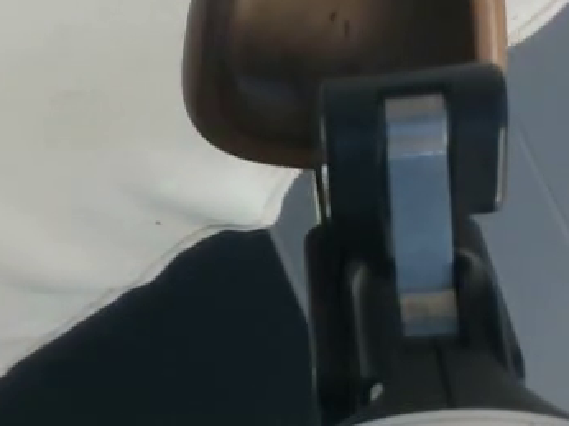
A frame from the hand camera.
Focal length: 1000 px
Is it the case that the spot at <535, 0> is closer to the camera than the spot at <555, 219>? Yes.
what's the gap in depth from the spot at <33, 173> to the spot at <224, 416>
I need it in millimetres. 867 mm.
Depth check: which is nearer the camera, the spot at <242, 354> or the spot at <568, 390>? The spot at <568, 390>.
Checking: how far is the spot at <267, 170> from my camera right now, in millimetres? 685 mm.
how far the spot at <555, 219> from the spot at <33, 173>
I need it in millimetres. 776 mm.
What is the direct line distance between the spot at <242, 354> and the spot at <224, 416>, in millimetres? 99 mm.
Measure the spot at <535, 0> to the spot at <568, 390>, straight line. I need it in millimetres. 701 mm.
